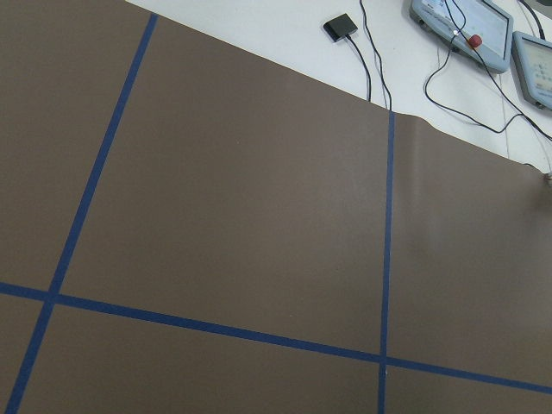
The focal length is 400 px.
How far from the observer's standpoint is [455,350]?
22.69 inches

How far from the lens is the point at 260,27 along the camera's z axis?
76.4 cm

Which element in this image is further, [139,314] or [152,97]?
[152,97]

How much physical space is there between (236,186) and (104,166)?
0.160 metres

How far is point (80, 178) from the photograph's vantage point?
454mm

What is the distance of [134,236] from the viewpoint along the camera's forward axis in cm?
45.8

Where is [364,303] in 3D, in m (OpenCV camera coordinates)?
(0.120, 0.128, 0.544)

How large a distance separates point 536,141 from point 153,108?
0.927 metres

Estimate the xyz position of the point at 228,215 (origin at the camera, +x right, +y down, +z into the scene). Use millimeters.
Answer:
(-60, 8, 508)

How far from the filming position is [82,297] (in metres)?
0.419

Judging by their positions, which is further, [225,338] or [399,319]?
[399,319]

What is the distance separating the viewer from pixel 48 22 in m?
0.495

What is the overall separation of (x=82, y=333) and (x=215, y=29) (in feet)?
1.826

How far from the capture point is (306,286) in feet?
1.701

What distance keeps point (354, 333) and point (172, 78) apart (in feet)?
1.358

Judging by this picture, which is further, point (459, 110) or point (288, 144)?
point (459, 110)

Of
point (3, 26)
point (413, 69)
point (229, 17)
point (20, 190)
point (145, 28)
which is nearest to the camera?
point (20, 190)

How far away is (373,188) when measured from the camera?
609 mm

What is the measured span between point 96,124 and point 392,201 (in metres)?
0.425

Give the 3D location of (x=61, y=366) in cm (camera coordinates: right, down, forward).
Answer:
(-21.2, 15.7, 39.5)

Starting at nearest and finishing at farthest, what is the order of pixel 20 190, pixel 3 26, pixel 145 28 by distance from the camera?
pixel 20 190
pixel 3 26
pixel 145 28

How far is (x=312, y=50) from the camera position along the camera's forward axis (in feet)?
2.619

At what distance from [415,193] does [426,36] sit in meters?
0.510
